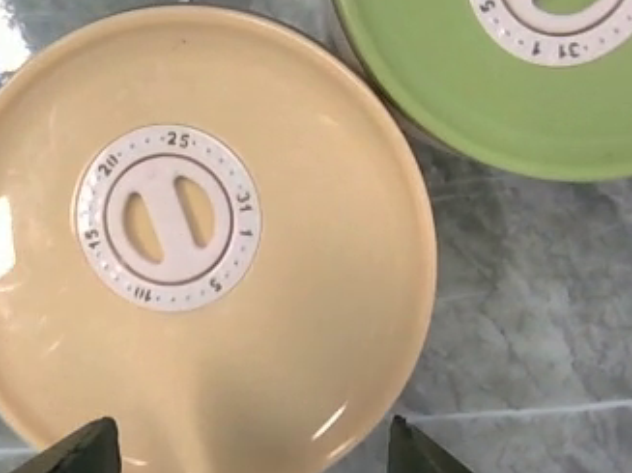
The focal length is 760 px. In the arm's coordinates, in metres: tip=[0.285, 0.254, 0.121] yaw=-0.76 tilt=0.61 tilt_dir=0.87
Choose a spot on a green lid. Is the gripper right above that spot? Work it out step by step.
Green lid: pixel (573, 31)
Spot straight below the gripper: (260, 385)
Offset right in the picture ≈ 0.069 m
Offset up in the picture ≈ 0.080 m
Picture right, in the arm's axes = (cos(yaw), sin(yaw)) = (cos(-0.76), sin(-0.76)) = (0.725, -0.689)
Picture up, in the arm's axes = (-sin(yaw), cos(yaw)) = (0.689, 0.725)
Move = offset right × picture right + offset up × picture up = 0.069 × (0.725, -0.689) + 0.080 × (0.689, 0.725) = (0.105, 0.010) m
Goal = tip + move = (0.285, 0.254) + (0.105, 0.010) = (0.390, 0.264) m
Distance to move = √(0.105² + 0.010²) = 0.105 m
Lined up (within 0.02 m)? 0.105 ≥ 0.02, so no
